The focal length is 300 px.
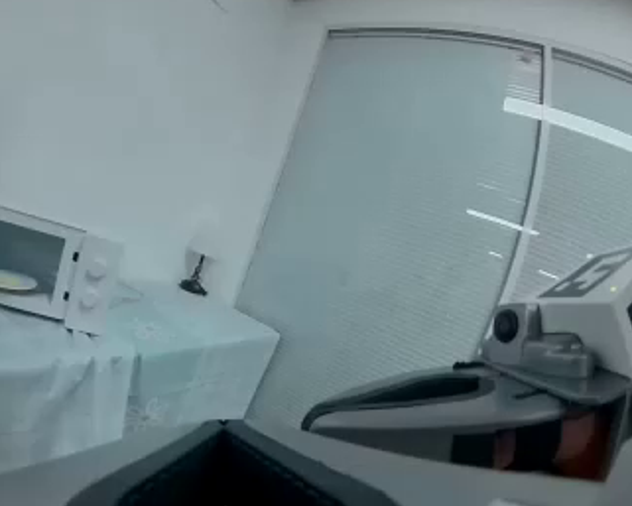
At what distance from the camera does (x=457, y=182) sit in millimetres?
1146

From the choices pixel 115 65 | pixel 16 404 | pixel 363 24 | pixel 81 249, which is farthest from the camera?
pixel 363 24

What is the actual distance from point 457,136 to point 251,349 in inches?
45.94

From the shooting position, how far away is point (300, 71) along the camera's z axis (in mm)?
1511

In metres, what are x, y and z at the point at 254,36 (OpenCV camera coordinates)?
(-0.261, -1.168, 1.408)

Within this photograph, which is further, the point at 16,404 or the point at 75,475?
the point at 16,404

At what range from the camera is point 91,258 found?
514 mm

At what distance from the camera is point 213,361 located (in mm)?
885

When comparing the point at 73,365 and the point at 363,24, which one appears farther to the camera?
the point at 363,24

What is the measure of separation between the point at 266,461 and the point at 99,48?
4.092 feet

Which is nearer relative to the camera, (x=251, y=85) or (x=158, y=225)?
(x=158, y=225)

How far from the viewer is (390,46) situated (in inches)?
52.82

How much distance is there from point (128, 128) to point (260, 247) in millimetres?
801

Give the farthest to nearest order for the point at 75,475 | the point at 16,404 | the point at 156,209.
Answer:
the point at 156,209
the point at 16,404
the point at 75,475

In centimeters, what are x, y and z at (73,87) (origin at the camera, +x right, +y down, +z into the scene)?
(-75.4, -58.6, 71.3)

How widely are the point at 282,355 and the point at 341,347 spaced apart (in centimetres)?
27.9

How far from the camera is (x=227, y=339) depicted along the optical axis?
955 mm

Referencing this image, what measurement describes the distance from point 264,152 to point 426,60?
0.880 meters

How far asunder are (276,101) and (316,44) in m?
0.390

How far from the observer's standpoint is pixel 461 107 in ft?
3.856

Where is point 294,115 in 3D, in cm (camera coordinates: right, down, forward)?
(-8.7, -70.5, 147.9)

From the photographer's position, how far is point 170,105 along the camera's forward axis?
42.95 inches

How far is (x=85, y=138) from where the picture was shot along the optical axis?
0.805 m
